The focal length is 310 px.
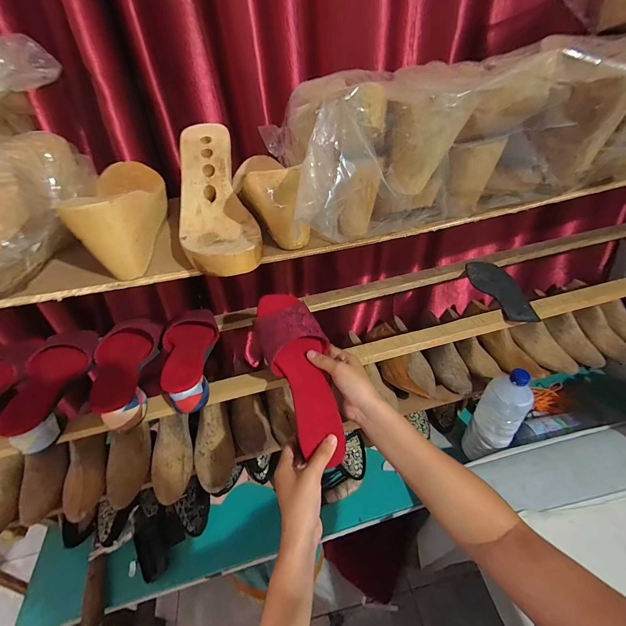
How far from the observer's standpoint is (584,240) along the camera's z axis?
73.8 cm

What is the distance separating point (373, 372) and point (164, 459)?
1.498 ft

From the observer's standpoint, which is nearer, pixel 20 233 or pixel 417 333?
pixel 20 233

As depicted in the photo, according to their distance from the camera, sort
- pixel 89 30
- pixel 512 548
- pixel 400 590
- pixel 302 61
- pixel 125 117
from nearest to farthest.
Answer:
pixel 512 548, pixel 89 30, pixel 125 117, pixel 302 61, pixel 400 590

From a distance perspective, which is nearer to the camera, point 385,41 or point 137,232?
point 137,232

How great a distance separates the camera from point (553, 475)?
63.5 cm

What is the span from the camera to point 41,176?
296mm

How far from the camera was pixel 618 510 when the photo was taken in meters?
0.585

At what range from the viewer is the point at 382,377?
0.711 metres

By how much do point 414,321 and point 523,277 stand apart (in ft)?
1.083

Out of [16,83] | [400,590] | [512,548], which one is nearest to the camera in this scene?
[16,83]

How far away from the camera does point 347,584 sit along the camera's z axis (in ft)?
3.639

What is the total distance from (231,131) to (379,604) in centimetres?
146.0

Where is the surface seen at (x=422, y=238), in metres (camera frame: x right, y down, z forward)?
(0.270, -0.184, 0.774)

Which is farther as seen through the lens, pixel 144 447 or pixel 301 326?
pixel 144 447

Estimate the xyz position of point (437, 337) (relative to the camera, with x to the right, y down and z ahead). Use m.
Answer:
(0.205, 0.040, 0.516)

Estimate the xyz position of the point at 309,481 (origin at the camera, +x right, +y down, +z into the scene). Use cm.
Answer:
(-0.4, 18.8, 35.0)

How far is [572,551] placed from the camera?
54.4cm

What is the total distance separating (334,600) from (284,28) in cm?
157.0

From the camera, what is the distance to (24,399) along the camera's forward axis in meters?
0.442

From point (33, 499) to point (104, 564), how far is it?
0.750ft

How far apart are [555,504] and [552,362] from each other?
30.7cm

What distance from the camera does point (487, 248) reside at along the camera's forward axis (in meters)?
0.818
